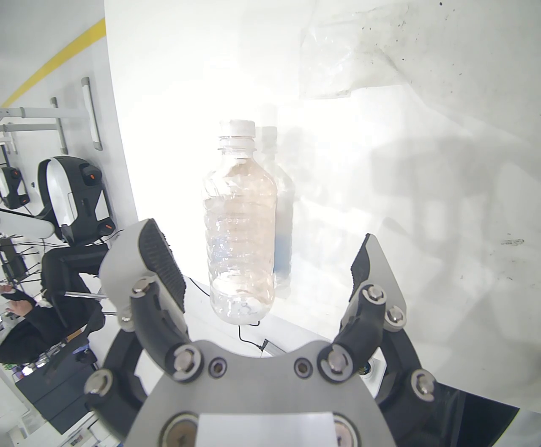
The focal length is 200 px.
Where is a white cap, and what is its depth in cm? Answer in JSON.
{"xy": [233, 128], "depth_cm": 14.6}
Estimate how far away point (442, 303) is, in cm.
15.1
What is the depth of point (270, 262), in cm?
18.9
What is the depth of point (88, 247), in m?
1.433
